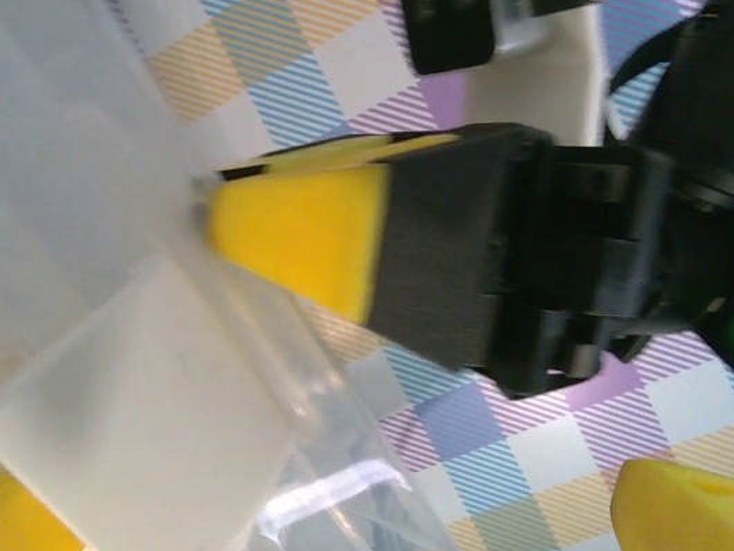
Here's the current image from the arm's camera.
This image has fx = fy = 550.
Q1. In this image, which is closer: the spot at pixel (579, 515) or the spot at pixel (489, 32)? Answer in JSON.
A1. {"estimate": "spot at pixel (489, 32)"}

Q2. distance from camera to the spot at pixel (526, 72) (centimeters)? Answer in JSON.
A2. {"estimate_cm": 16.9}

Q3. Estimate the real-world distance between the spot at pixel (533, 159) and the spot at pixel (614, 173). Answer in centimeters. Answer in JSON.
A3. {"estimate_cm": 1.9}

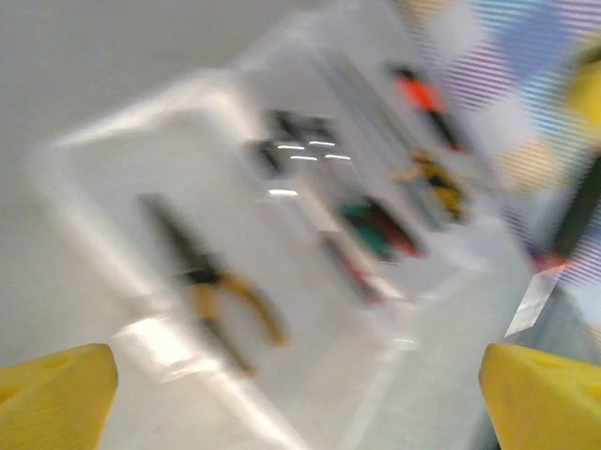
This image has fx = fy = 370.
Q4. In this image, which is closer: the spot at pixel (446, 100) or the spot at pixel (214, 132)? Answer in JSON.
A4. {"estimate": "spot at pixel (214, 132)"}

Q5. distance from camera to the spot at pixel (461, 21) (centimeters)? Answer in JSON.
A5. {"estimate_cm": 59.5}

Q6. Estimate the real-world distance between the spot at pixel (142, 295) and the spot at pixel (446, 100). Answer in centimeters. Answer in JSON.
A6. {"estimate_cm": 55.9}

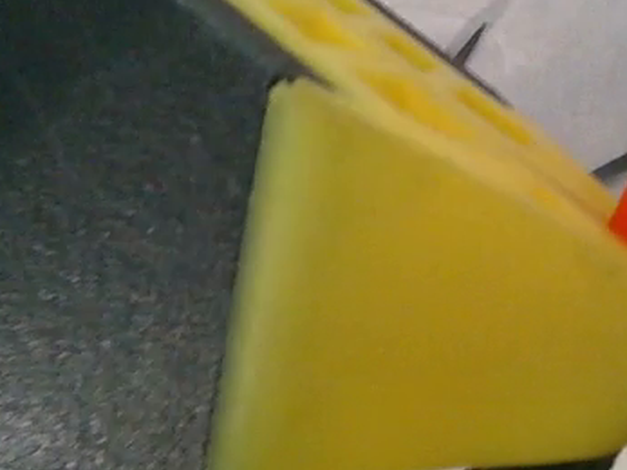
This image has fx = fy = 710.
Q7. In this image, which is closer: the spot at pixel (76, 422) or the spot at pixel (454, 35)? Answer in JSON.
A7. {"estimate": "spot at pixel (76, 422)"}

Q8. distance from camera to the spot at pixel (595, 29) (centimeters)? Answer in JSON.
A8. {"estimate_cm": 35.5}

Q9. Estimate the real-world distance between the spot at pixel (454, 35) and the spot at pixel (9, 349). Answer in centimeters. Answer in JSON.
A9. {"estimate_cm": 38.5}

